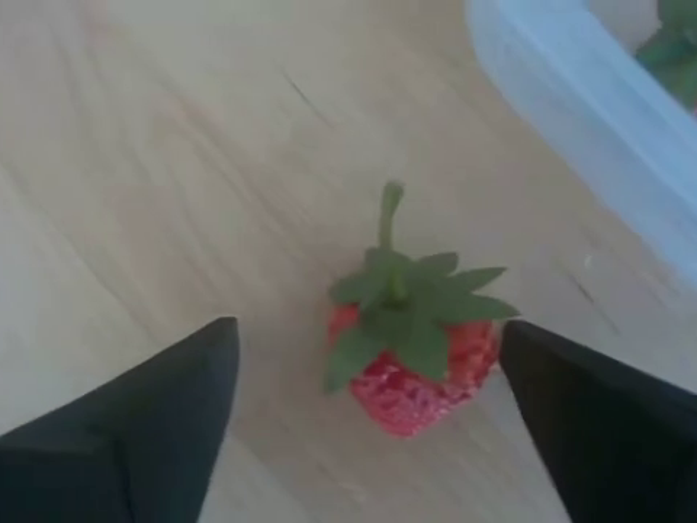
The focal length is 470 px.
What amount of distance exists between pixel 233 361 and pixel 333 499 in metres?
0.05

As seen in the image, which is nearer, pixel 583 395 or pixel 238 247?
pixel 583 395

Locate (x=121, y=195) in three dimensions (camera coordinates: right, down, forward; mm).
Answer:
(-58, -17, 118)

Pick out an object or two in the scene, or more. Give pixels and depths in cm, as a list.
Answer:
- red strawberry [420, 356]: 10.5 cm

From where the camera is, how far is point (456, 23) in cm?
11.5

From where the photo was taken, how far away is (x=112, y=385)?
70 millimetres

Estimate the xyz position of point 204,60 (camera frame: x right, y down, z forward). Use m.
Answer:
(-0.037, -0.051, 0.118)

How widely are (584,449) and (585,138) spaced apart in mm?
69

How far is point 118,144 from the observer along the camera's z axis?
0.12 meters

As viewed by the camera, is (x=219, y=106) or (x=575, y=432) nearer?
(x=575, y=432)

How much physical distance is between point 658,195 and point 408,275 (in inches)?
2.36

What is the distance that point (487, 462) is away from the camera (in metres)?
0.11

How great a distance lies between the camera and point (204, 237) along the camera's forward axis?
0.12 meters

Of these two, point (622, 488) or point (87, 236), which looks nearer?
point (622, 488)

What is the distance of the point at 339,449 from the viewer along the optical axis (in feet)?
0.38

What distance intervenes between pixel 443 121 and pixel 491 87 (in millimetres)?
14

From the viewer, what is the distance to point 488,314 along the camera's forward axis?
111 mm

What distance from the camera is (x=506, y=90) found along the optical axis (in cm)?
11.4
